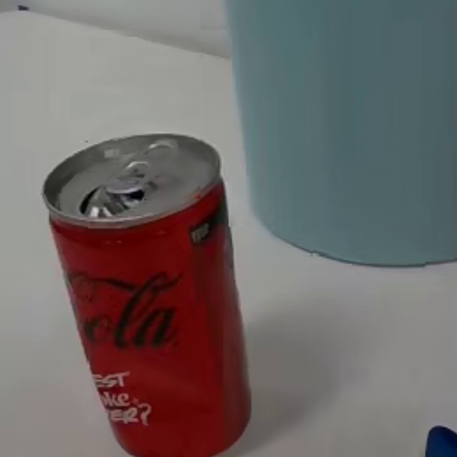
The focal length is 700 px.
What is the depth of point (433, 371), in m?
0.26
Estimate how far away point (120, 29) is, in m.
0.70
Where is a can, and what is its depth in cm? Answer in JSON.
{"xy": [152, 303], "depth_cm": 19.4}
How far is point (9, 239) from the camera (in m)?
0.39
